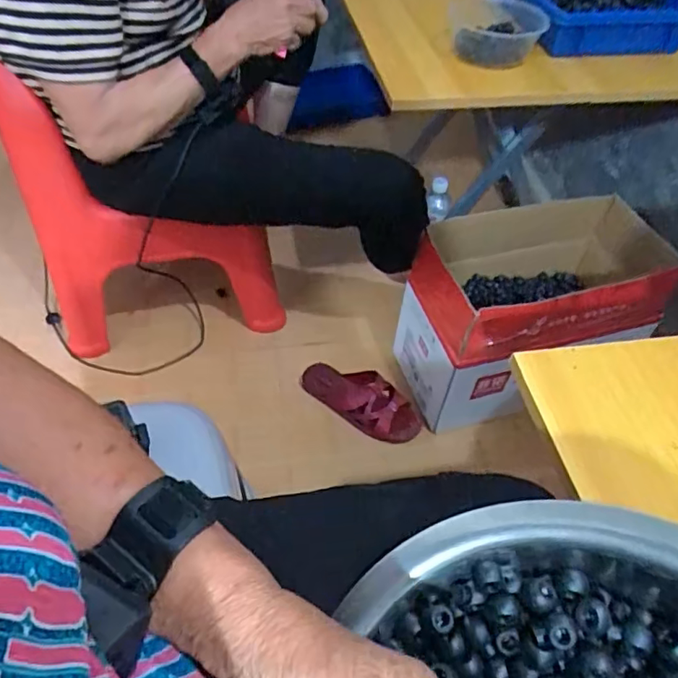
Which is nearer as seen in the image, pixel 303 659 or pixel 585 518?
pixel 303 659

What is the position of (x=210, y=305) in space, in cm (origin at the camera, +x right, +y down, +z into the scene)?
(-26.8, -7.0, 116.2)

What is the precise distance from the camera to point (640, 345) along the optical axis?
0.485 metres

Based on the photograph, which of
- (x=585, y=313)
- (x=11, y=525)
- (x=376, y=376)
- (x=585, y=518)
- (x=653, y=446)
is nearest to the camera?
(x=11, y=525)

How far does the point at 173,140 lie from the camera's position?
772 mm

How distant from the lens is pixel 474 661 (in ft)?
1.024

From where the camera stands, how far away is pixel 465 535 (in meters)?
0.327

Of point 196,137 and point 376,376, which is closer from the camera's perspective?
point 196,137

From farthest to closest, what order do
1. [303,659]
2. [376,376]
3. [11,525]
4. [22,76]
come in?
[376,376]
[22,76]
[303,659]
[11,525]

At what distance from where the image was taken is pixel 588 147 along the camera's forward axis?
130.5 cm

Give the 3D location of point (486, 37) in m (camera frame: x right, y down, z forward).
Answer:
(0.218, -0.443, 0.821)

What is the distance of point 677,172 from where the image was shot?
1066 mm

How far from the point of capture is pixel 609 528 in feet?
0.944

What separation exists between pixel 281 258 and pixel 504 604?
1009mm

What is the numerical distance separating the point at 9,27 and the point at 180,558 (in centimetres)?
63.3

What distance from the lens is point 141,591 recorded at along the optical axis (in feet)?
0.809

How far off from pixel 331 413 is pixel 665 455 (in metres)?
0.624

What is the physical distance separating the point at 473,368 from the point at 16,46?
71.9 cm

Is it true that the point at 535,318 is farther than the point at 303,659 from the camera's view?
Yes

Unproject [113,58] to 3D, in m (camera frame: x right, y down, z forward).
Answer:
(-0.274, -0.341, 0.677)

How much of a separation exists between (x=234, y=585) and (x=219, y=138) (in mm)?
666

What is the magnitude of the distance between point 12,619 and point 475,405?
2.839 ft

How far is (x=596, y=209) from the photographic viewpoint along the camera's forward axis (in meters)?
0.978
